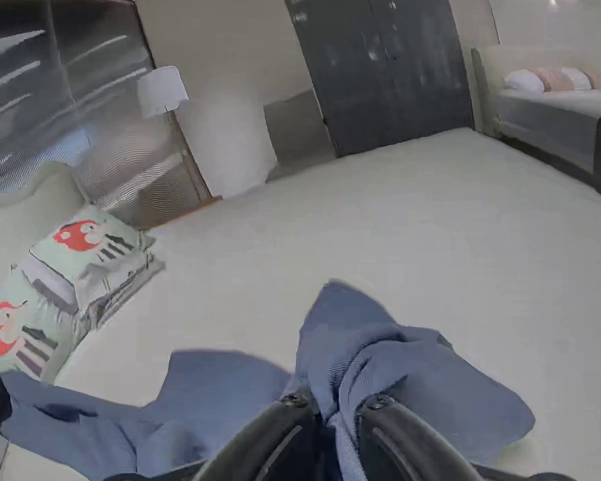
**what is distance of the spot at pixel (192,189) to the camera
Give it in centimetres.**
It's roughly 259.2cm from the lens.

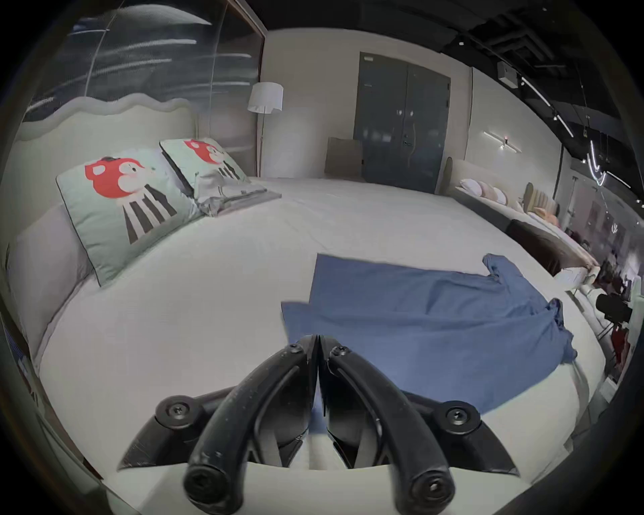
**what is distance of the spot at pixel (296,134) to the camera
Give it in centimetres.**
It's roughly 226.6cm from the lens.

